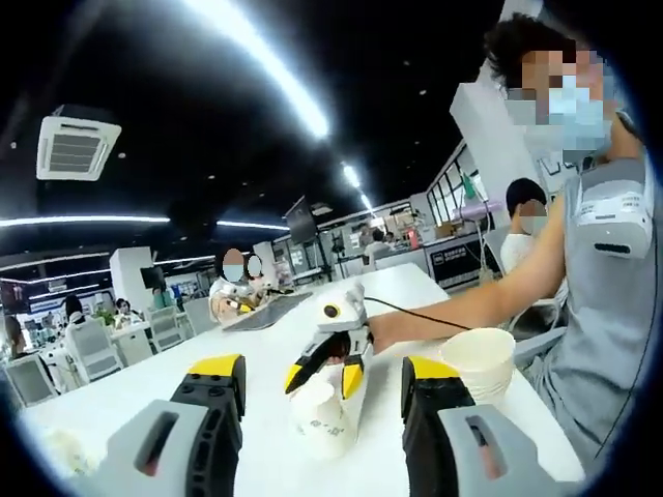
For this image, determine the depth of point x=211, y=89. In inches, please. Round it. 53 inches
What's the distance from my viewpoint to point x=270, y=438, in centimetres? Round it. 22 centimetres
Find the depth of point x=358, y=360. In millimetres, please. 256 millimetres
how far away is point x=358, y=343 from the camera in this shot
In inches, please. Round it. 12 inches
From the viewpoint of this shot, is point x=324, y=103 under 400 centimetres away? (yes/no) yes
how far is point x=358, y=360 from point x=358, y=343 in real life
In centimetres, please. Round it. 4 centimetres
